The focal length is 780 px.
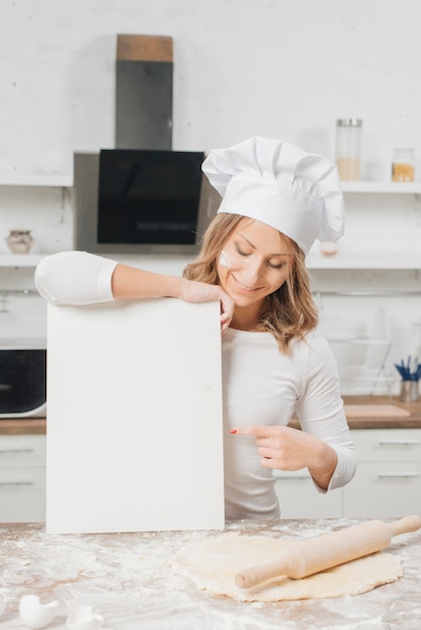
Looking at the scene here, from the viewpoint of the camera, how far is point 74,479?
1363 millimetres

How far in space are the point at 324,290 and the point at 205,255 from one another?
6.05ft

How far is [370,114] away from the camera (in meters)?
3.33

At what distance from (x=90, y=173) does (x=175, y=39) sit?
678 millimetres

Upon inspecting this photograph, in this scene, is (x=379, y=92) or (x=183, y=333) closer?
(x=183, y=333)

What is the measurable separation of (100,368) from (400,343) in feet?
7.48

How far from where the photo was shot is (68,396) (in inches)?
54.0

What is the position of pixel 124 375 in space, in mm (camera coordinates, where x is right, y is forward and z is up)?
(-152, 1384, -107)

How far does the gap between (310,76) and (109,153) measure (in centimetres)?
97

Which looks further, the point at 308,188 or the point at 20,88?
the point at 20,88

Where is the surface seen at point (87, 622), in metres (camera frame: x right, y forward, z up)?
(-0.15, 0.96, -0.38)

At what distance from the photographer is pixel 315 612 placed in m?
1.06

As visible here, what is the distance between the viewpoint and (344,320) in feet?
11.1

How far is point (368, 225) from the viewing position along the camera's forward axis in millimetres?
3369

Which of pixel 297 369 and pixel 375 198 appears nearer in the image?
pixel 297 369

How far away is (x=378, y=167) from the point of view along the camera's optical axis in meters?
3.36

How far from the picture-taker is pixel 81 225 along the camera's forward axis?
3.11 meters

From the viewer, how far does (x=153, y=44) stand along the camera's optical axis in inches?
120

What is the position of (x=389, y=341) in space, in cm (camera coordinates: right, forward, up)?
(76, 334, -11)

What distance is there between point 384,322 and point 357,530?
7.16 ft

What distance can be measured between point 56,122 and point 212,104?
2.09ft
